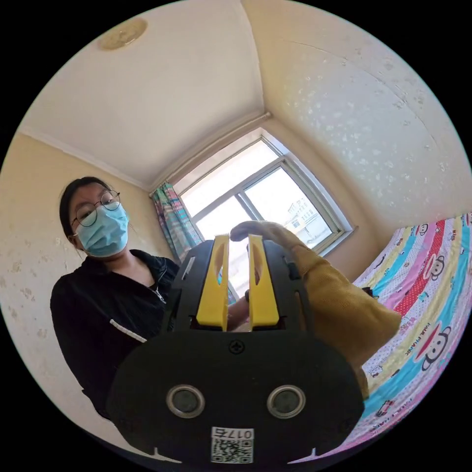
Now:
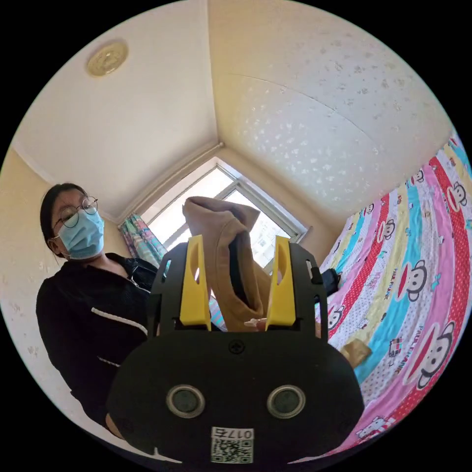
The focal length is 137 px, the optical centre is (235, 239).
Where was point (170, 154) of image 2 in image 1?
[208, 121]
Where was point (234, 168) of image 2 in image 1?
[281, 142]
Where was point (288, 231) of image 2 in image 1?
[331, 225]
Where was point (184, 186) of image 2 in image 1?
[223, 156]
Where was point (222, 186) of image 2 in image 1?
[265, 161]
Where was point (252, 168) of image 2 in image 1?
[301, 146]
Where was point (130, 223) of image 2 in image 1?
[161, 192]
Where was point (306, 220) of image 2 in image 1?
[353, 217]
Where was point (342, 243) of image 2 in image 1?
[386, 259]
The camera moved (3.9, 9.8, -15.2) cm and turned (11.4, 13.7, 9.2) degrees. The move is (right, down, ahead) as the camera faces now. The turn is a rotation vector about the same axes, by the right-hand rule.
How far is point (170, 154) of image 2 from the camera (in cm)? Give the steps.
Match in image 1: (208, 121)
Lens distortion: too large to triangulate
Depth by eye ≈ 172.5 cm
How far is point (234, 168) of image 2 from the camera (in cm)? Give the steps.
Match in image 1: (281, 142)
Lens distortion: too large to triangulate
Depth by eye ≈ 199.6 cm
